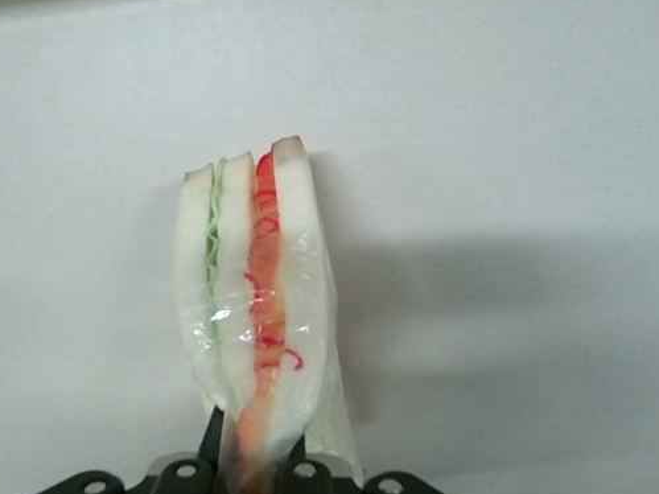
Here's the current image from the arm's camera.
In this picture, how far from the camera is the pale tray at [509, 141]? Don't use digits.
Twenty-two centimetres.
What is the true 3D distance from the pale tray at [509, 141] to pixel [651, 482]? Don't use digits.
Seventeen centimetres.
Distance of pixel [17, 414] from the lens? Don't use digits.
Twenty-three centimetres.
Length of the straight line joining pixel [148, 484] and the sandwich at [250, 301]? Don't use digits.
Five centimetres.
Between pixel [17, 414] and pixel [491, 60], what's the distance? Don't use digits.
Twenty-seven centimetres.
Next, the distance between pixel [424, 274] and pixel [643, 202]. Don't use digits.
Nine centimetres.
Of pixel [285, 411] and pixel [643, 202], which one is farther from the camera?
Pixel [643, 202].
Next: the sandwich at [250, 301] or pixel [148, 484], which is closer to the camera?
Pixel [148, 484].
